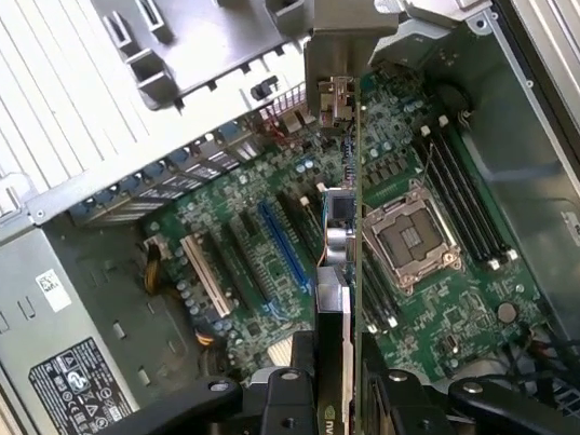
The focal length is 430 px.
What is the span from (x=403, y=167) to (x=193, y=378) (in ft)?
0.909

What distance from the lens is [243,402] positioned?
11.2cm

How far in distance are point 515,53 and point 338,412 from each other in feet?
0.820

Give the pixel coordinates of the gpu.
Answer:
[358,199]

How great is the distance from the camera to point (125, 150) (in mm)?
276

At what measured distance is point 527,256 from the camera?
411mm

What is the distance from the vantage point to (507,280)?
1.379 feet

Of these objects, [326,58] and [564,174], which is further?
[564,174]

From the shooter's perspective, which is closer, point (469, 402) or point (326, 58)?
point (469, 402)

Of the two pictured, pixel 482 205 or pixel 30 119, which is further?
pixel 30 119

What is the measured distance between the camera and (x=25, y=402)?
287mm

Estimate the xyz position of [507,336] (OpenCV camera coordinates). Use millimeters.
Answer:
(220, 120, 423)

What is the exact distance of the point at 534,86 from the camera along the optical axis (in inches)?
10.60

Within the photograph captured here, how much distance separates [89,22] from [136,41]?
61mm

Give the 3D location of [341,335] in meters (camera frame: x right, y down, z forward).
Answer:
(0.017, 0.039, 0.142)

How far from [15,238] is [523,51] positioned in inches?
13.85

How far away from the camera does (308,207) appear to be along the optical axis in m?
0.417

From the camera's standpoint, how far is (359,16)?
4.94 inches

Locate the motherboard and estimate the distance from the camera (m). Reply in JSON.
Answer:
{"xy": [270, 273], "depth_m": 0.426}
